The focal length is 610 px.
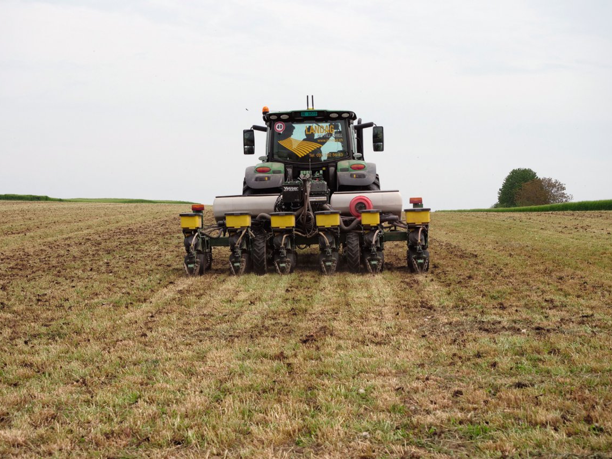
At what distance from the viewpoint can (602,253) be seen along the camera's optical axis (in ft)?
44.1

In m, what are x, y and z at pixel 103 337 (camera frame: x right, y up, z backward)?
(-2.25, -1.21, -6.81)

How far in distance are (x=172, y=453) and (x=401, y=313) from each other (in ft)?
14.7

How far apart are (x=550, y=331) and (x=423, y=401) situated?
2.70m

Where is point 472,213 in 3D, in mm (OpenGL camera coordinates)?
(8699, 859, -31926)

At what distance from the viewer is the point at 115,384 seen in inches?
200

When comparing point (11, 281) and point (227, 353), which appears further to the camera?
point (11, 281)

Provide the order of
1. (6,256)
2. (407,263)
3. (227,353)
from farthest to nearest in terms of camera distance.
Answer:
(6,256)
(407,263)
(227,353)

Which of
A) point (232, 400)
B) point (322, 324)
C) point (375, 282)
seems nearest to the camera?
point (232, 400)

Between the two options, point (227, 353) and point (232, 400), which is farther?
point (227, 353)

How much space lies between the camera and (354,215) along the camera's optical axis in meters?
11.6

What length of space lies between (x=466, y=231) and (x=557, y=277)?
10515 mm

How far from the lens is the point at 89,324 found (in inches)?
294

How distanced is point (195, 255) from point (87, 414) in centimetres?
723

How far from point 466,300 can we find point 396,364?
3.44 meters

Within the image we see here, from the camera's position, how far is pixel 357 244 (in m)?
11.3

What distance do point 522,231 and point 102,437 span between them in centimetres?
1778

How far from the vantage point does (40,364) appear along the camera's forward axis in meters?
5.75

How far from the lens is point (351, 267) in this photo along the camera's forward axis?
1132cm

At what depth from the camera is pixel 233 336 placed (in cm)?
670

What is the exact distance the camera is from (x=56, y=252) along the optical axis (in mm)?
15931

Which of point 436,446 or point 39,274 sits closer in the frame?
point 436,446

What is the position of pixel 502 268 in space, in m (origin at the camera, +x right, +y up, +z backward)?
(3.73, -0.74, -11.60)
